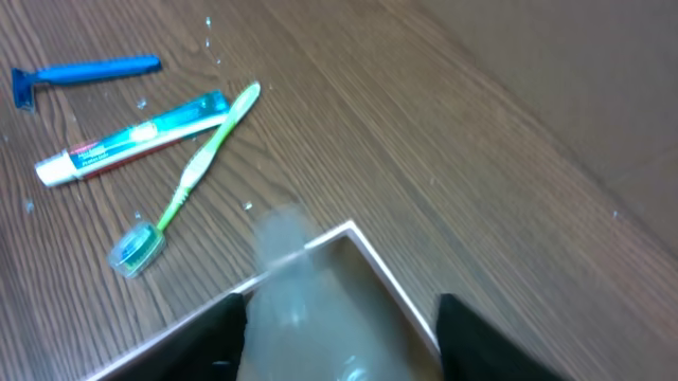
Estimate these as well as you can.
Question: what's the side-to-side gap from the fingers to the green toothbrush
Give it in metres. Use signs: + is right.
Answer: -0.133

Question: Measured only along the gripper's pointing direction, how far away from the fingertips is the green toothbrush in metres?
Answer: 0.121

